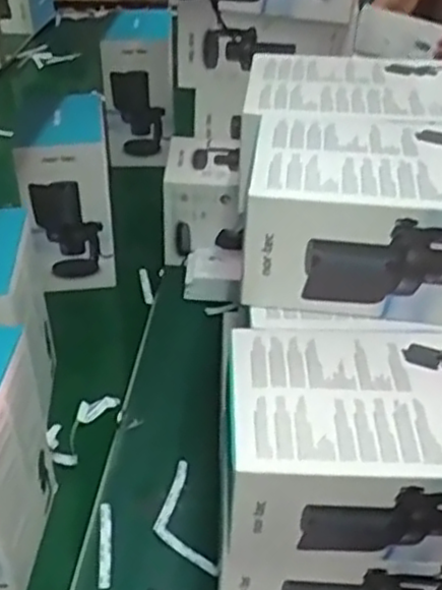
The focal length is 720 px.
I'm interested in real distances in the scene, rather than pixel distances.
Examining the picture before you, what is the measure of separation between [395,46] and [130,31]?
45.6 centimetres

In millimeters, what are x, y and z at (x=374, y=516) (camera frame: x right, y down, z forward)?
(113, 164, 541)

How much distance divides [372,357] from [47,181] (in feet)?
1.64

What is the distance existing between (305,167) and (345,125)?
0.265 ft

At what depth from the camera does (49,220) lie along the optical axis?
94.0cm

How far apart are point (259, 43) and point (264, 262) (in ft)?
1.43

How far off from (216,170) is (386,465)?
1.785 feet

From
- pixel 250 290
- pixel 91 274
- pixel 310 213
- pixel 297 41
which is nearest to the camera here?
pixel 310 213

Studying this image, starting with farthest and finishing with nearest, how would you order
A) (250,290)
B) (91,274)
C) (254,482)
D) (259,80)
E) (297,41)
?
(91,274) → (297,41) → (259,80) → (250,290) → (254,482)

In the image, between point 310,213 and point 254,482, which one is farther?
point 310,213

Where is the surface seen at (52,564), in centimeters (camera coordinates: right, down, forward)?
(-17.8, 28.3, 74.1)

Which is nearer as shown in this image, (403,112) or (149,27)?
(403,112)

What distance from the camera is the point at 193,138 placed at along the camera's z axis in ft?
3.39

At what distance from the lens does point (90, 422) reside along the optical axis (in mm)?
835

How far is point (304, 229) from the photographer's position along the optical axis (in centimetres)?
58.2

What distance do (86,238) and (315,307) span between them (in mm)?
442

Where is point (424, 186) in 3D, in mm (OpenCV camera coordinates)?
(161, -86, 586)

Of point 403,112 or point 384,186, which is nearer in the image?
point 384,186

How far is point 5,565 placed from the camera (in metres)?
0.60

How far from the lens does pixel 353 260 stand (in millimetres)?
599

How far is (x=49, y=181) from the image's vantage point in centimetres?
89.7

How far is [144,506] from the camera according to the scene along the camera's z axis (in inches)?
29.35

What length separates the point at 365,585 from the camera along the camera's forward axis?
60.9 centimetres
